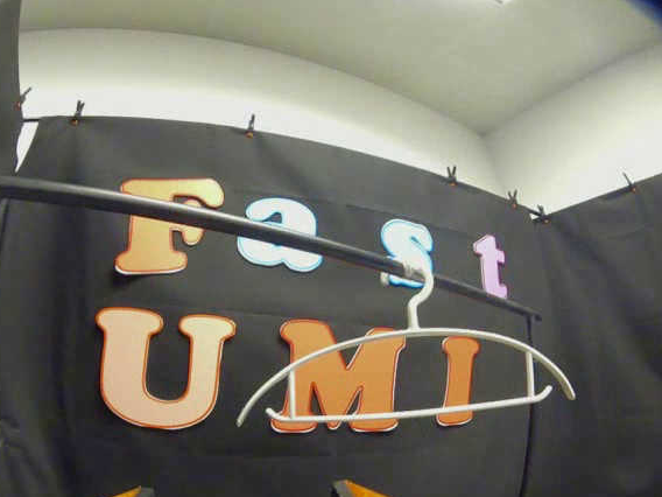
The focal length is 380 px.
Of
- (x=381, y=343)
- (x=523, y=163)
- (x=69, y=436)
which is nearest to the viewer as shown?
(x=69, y=436)

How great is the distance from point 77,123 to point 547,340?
5.480 feet

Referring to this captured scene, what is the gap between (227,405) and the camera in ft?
2.281

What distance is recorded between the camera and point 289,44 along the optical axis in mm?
1901

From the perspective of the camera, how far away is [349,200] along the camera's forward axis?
3.681 feet

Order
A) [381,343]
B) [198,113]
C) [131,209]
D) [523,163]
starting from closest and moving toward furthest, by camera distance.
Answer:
[131,209] < [381,343] < [198,113] < [523,163]

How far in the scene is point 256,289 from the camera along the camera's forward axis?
0.865 meters

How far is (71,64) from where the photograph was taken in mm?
1235

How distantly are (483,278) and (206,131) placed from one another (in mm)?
984

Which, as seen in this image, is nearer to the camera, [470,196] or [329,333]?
[329,333]

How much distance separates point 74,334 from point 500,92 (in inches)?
114.77

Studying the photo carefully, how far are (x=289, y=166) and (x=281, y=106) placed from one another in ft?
2.558

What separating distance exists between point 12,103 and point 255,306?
0.884m

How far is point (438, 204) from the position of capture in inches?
47.32

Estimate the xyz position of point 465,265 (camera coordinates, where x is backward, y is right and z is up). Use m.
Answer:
(-1.105, 0.417, -0.041)

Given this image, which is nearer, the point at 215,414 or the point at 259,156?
the point at 215,414

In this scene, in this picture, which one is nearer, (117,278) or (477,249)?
(117,278)

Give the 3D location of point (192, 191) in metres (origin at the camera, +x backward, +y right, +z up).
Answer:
(-0.963, -0.365, 0.186)

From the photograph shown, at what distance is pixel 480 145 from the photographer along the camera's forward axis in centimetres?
258.8

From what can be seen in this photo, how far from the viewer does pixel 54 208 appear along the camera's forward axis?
0.779m

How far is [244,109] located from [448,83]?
1511 mm

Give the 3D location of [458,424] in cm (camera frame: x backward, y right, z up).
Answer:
(-86.5, 37.3, -50.1)

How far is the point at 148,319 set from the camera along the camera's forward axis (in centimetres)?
73.1
